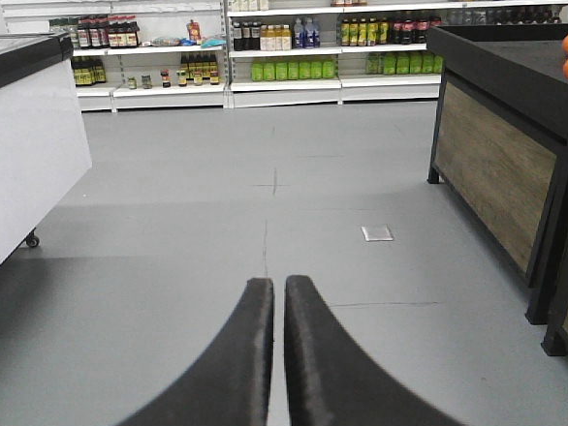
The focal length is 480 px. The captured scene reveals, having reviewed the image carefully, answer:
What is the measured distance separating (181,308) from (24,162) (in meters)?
0.67

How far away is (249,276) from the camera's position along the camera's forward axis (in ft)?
5.85

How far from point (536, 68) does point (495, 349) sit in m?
0.80

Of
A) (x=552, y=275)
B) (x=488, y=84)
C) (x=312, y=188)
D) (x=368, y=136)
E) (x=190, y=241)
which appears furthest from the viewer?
(x=368, y=136)

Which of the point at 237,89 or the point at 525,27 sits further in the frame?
the point at 237,89

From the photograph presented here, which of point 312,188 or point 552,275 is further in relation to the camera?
point 312,188

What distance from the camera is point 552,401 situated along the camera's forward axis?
1.25 meters

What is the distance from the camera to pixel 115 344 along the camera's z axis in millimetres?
1489

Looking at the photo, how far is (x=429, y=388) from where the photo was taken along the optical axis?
130.5 centimetres

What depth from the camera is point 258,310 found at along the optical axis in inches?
3.90

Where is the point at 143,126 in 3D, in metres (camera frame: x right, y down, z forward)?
(-1.043, -0.646, 3.536)

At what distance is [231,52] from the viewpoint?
3.83m

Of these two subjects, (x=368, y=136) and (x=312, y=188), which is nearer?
(x=312, y=188)

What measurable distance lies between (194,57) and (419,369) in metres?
3.35

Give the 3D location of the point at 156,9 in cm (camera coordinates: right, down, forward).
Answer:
(-105.5, -169.1, 391.0)

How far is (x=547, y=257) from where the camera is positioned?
1376 mm

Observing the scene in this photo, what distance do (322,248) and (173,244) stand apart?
61.7 centimetres

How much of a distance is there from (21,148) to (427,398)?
1.33m

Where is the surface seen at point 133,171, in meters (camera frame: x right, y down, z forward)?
(-0.867, -0.237, 2.742)

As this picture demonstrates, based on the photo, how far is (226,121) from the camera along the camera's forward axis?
3.59m

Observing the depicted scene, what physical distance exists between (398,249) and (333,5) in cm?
259.3

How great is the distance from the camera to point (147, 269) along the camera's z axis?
6.048ft

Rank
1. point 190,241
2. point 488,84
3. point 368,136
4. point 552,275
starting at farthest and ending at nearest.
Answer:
point 368,136 → point 190,241 → point 488,84 → point 552,275
